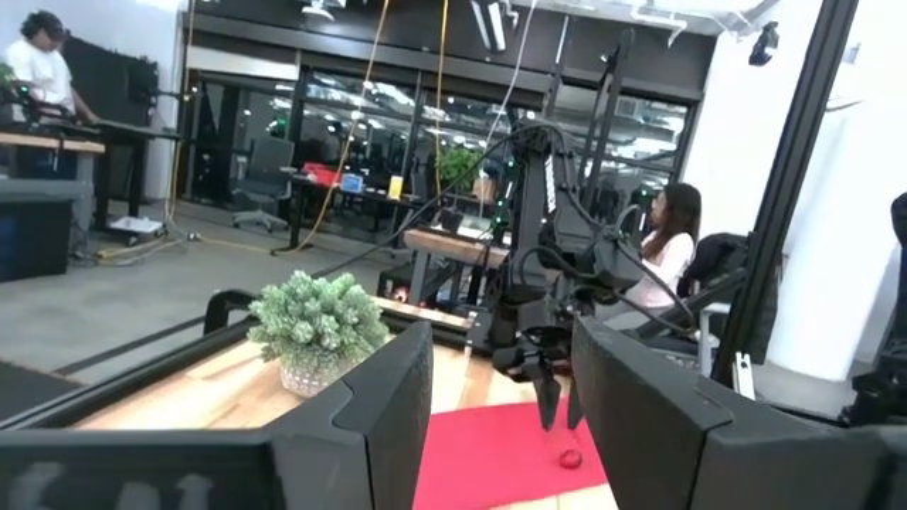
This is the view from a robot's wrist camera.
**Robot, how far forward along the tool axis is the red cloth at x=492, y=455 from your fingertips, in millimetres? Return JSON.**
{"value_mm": 291}

